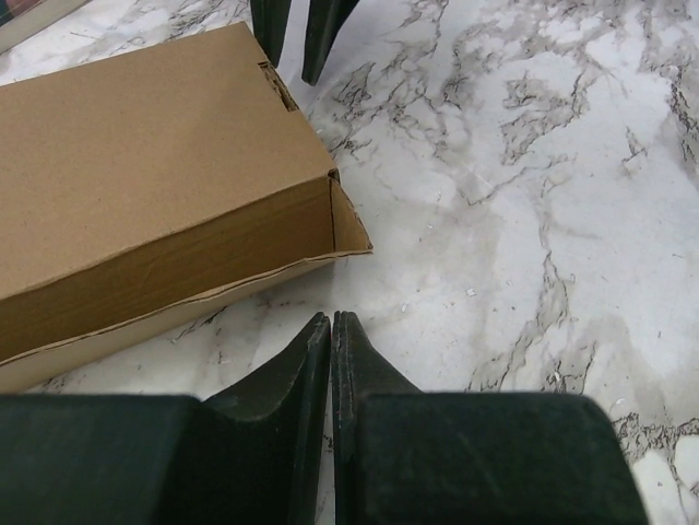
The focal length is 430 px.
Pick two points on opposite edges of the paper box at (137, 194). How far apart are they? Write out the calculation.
Actual size ~ 10.4 cm
Edge pixels: (86, 64), (186, 320)
Size in pixels = sqrt((186 - 86)**2 + (320 - 64)**2) = 275 px
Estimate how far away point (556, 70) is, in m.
0.244
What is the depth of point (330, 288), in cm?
17.4
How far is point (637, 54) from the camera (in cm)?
25.2
